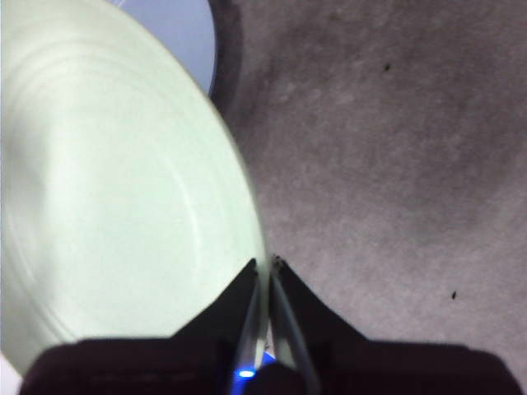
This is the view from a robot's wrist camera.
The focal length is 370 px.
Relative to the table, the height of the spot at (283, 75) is 0.000 m.
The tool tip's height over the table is 0.165 m.
